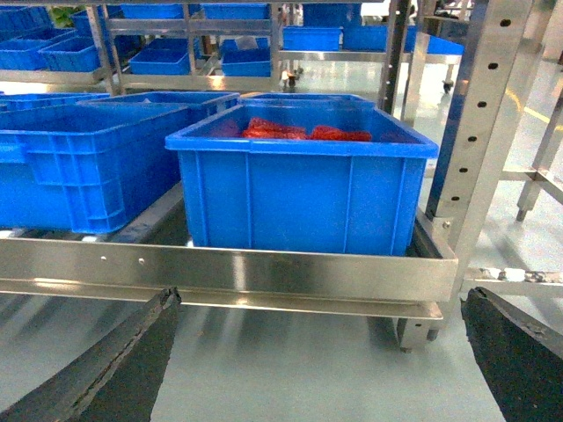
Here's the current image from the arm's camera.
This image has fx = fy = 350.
Fingertips to the blue bin at (331,197): how far? Answer in m.
Answer: 0.377m.
